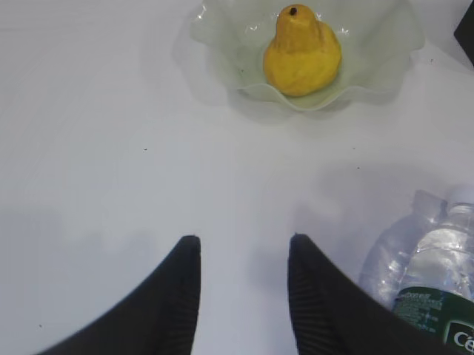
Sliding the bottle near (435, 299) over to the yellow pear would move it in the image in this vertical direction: up.
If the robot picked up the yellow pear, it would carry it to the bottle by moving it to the right in the frame.
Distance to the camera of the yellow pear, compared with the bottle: farther.
